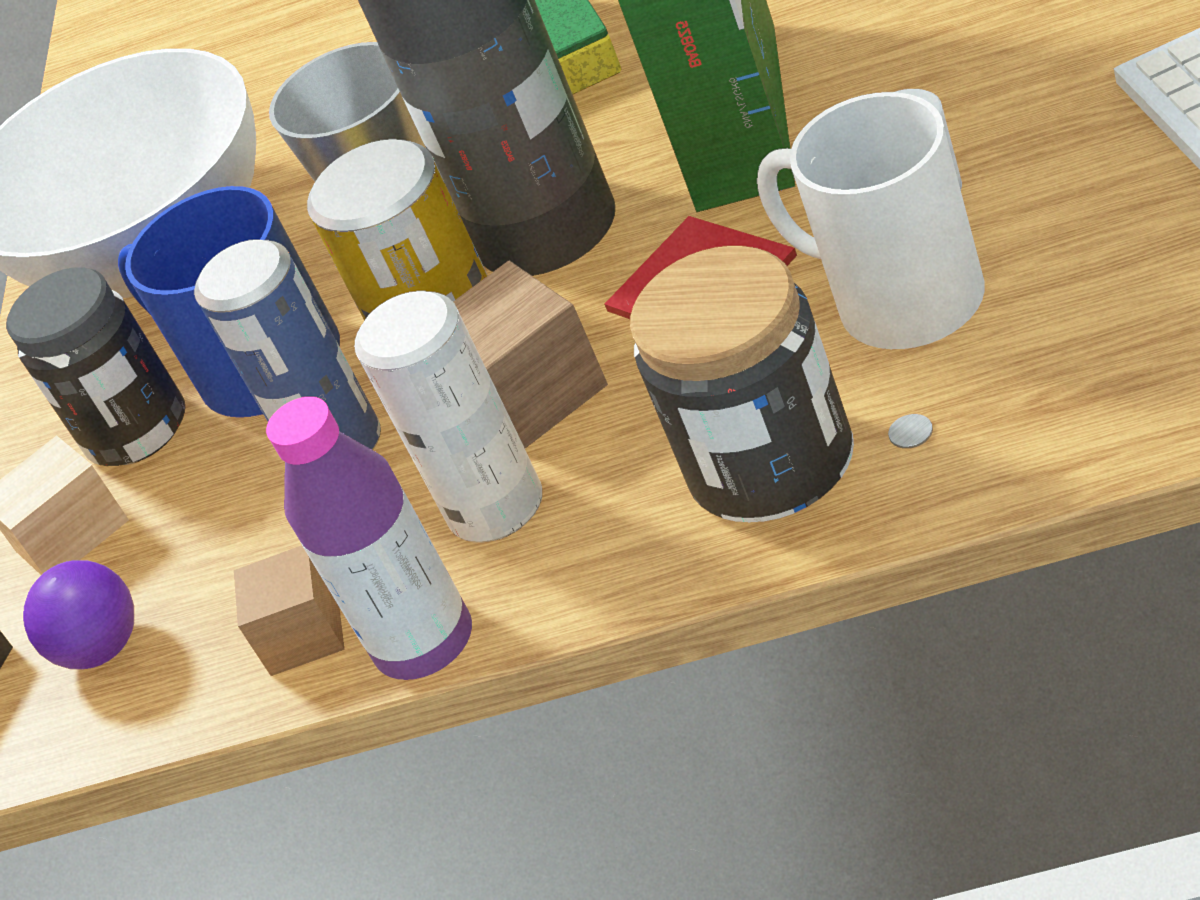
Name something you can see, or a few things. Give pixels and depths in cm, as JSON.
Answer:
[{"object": "mug", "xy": [888, 229], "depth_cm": 109.6}]

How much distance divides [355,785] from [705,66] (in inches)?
37.42

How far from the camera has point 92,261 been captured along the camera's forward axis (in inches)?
51.89

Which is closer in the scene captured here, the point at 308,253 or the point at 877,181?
the point at 877,181

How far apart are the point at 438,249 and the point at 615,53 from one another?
248mm

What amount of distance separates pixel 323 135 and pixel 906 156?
1.131 feet

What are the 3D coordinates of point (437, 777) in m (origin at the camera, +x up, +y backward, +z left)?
(-0.285, -1.949, 0.141)

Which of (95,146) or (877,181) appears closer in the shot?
(877,181)

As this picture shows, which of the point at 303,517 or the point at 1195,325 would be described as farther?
the point at 1195,325

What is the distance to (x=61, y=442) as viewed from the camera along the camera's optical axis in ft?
4.080

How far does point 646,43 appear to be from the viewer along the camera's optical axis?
1.203 m

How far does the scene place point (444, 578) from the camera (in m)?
1.083

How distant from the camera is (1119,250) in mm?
1153

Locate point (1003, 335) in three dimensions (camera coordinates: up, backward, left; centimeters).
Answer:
(5.8, -113.6, -20.5)

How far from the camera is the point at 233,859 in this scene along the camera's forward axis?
1957mm

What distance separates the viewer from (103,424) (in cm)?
125.6

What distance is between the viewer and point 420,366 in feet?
3.476

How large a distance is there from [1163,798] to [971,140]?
670mm
